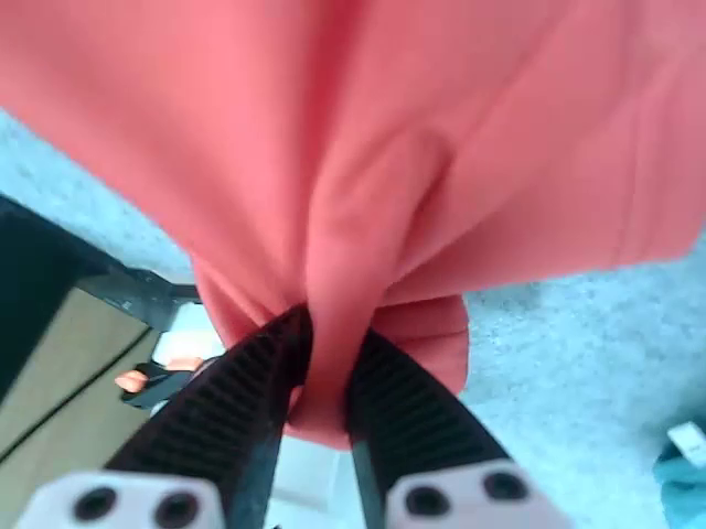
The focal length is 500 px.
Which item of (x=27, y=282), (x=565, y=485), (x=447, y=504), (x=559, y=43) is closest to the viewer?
(x=447, y=504)

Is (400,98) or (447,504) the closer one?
(447,504)

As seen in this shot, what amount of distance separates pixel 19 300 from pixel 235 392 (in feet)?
0.40

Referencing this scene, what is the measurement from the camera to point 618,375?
0.20 meters

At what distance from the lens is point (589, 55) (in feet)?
0.32

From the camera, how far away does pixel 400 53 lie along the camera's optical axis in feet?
0.33

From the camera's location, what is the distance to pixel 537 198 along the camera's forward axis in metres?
0.12

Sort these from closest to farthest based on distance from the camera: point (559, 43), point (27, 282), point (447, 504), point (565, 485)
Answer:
point (447, 504) → point (559, 43) → point (27, 282) → point (565, 485)

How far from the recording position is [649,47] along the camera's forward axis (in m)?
0.10

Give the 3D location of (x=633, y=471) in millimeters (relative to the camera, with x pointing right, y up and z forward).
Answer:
(164, -122, 287)

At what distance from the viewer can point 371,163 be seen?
11.1 centimetres

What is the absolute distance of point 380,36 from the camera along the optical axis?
98mm

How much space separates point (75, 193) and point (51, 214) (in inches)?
0.86

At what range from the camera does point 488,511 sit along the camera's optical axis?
72 mm

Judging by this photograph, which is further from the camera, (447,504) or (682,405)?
(682,405)

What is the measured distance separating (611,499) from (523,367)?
0.678 feet

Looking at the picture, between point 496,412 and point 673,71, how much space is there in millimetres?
190

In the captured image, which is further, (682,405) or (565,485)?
(565,485)

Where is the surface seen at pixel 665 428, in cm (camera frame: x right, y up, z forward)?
(14.9, -8.0, 23.5)

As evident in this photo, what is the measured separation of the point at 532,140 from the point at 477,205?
18 mm

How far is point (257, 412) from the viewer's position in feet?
0.31

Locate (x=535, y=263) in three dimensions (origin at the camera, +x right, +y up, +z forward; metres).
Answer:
(0.050, -0.002, 0.134)

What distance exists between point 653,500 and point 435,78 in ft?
1.14
